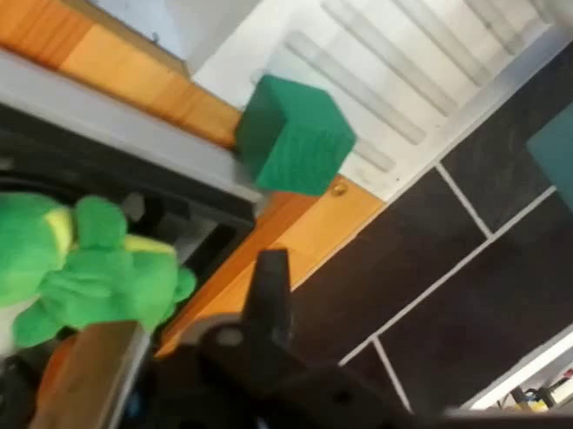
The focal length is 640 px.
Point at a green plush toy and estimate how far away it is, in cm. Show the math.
Position in the image: (101, 275)
Opposite edges: (18, 344), (118, 207)
Apparent size = √((118 - 18)² + (344 - 207)²) = 170 px
True size ≈ 5.4 cm
Depth = focal length · true size / apparent size = 640 · 5.4 / 170 = 20.3 cm
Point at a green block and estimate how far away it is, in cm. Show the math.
Position in the image: (294, 136)
Opposite edges: (242, 114), (342, 162)
Apparent size = √((342 - 242)² + (162 - 114)²) = 111 px
True size ≈ 3.9 cm
Depth = focal length · true size / apparent size = 640 · 3.9 / 111 = 22.5 cm
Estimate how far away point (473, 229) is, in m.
0.260
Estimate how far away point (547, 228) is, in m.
0.240
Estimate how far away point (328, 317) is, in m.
0.294
